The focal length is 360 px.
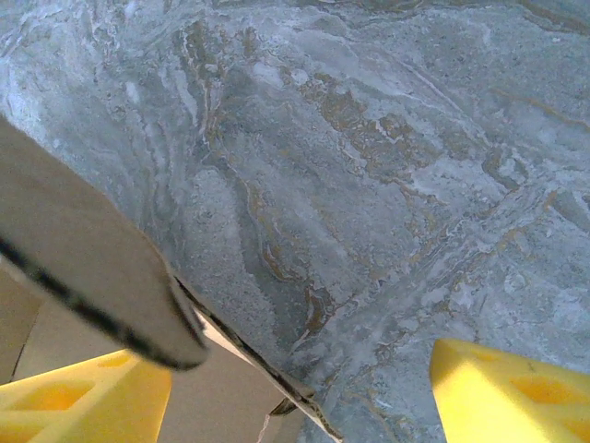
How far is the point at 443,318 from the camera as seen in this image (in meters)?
0.213

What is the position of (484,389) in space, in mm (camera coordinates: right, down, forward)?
(36, 32, 68)

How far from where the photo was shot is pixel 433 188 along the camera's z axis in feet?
0.757

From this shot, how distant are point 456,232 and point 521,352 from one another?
0.242 feet

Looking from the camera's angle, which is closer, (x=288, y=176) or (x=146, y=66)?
(x=288, y=176)

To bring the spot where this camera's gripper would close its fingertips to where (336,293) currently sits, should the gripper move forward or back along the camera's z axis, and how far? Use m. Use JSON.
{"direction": "forward", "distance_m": 0.147}

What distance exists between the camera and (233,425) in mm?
247

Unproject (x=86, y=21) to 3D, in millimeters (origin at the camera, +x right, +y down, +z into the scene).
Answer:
(-251, -239, 426)

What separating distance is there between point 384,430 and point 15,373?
349mm

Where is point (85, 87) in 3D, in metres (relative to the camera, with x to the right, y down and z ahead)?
(-0.236, -0.151, 0.399)

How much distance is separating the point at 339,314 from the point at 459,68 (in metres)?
0.183

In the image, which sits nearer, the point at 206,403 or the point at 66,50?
the point at 206,403

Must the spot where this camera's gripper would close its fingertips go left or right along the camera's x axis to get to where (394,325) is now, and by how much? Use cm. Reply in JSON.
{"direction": "right", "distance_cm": 6.0}

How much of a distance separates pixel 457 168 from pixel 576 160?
0.205ft

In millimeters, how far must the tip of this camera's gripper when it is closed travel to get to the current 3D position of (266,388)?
171

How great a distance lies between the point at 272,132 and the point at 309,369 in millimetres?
179

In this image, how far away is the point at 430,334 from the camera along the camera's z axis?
214mm

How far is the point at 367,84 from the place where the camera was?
26.5 centimetres

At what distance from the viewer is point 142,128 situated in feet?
1.142

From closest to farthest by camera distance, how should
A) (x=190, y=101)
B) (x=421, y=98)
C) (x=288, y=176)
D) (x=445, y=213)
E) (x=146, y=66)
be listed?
(x=445, y=213) < (x=421, y=98) < (x=288, y=176) < (x=190, y=101) < (x=146, y=66)

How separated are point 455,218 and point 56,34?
0.512 meters

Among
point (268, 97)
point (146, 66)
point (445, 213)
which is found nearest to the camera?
point (445, 213)

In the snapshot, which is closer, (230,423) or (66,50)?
(230,423)

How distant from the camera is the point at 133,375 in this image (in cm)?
7.5

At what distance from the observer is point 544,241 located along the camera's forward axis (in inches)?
7.92

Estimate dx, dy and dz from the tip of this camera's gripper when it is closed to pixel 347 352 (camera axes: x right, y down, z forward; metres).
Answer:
(0.031, 0.048, 0.137)

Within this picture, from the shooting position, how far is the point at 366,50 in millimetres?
271
